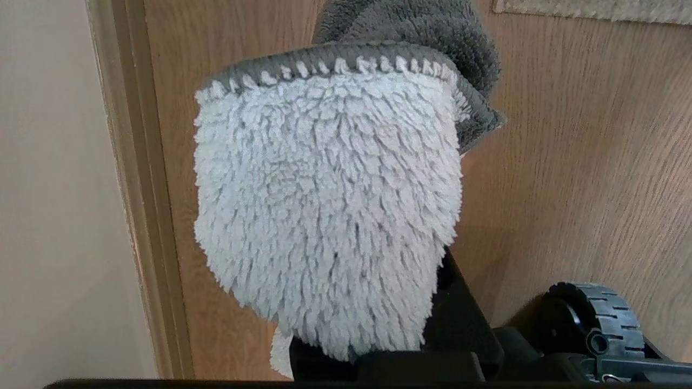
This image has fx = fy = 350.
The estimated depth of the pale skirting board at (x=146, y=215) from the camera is 44 centimetres.
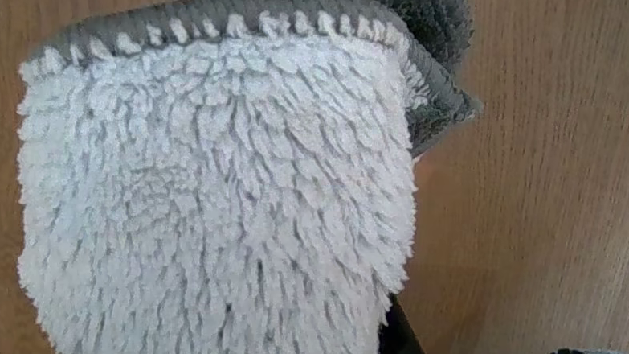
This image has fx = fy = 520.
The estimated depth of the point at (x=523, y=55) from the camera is 47 centimetres.
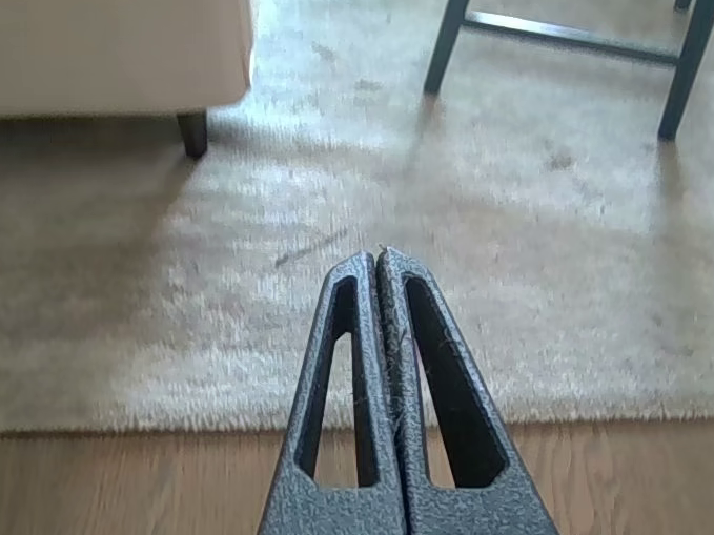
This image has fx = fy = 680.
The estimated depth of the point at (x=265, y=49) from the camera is 117 centimetres.
